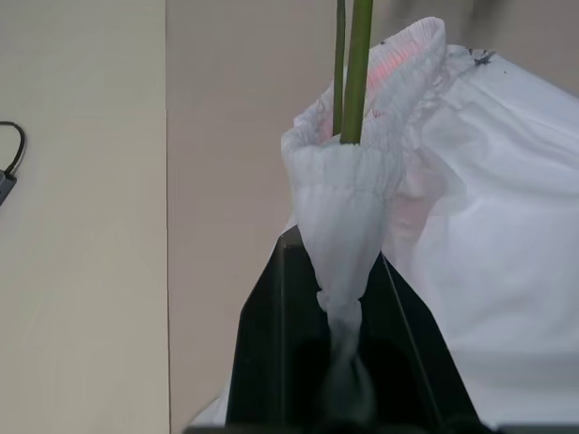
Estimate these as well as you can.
**Need the farther of the surface at <334, 175> and the surface at <509, 241> from the camera.**
the surface at <509, 241>

**The surface at <493, 266> closer than 0.1 meters to the lens? (yes/no)**
no

**Estimate the camera's range to the surface at <578, 172>. A rough figure will do.**
about 0.23 meters

**I want to know how far the surface at <508, 187> is from the surface at <535, 361>. A rough figure will do.**
about 0.11 meters

**How far is the surface at <355, 245> from me, looking through this camera? A rough figure will do.**
about 0.06 meters

**farther from camera: the surface at <535, 361> or the surface at <508, 187>?**
the surface at <508, 187>

